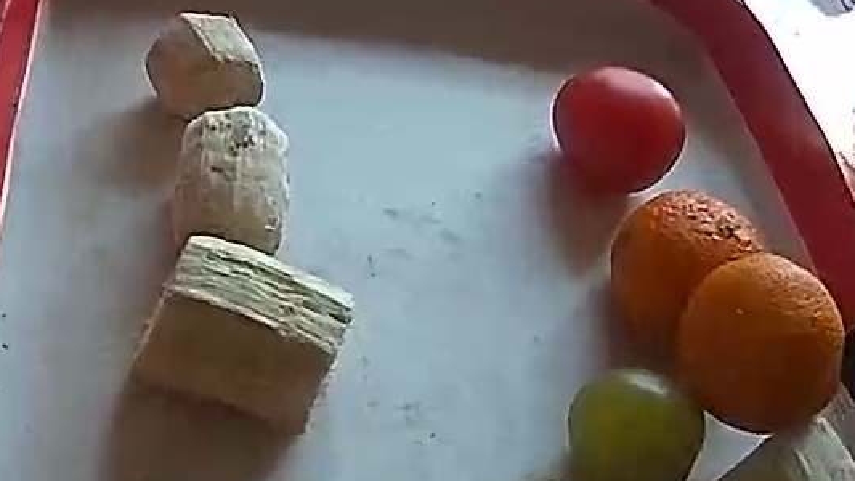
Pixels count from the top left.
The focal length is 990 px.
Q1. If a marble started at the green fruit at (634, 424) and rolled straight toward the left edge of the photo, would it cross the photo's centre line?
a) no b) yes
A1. b)

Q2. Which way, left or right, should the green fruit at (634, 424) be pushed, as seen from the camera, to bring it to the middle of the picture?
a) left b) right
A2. a)

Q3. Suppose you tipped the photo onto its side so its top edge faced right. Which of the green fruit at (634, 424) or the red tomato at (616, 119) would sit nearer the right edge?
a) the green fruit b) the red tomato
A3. b)

